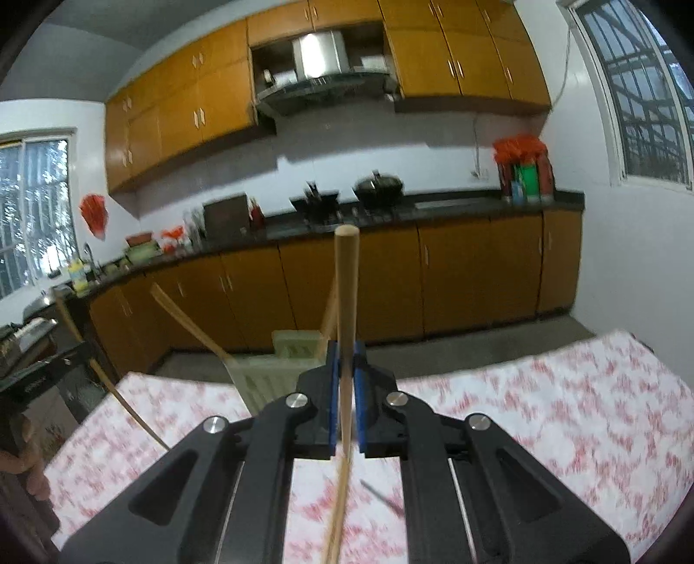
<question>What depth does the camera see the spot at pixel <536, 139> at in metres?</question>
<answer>1.41 m</answer>
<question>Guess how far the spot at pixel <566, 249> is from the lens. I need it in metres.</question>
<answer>1.26 m</answer>
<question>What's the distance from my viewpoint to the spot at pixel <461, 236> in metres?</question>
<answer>1.33 m</answer>
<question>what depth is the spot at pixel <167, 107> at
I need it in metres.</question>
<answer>1.34 m</answer>
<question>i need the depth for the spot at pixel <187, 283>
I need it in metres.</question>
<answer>1.57 m</answer>
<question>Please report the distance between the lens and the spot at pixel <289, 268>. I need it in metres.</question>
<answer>1.47 m</answer>
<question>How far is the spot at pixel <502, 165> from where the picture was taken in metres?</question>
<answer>1.56 m</answer>
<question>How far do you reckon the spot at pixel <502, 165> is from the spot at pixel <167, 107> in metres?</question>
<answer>2.54 m</answer>
